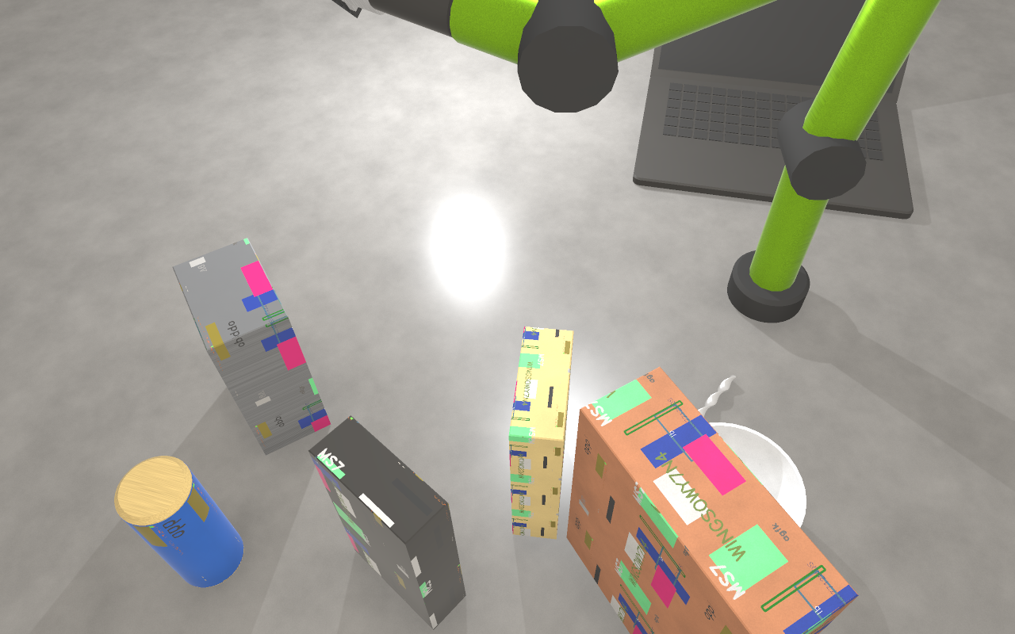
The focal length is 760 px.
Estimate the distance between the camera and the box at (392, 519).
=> That's 18.4 in.
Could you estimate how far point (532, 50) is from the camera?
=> 17.0 in, roughly.
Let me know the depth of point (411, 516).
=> Approximately 18.5 in.
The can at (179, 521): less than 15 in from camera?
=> No.
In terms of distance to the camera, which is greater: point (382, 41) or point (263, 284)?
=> Point (382, 41) is the more distant one.
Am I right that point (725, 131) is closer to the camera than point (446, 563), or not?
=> No.
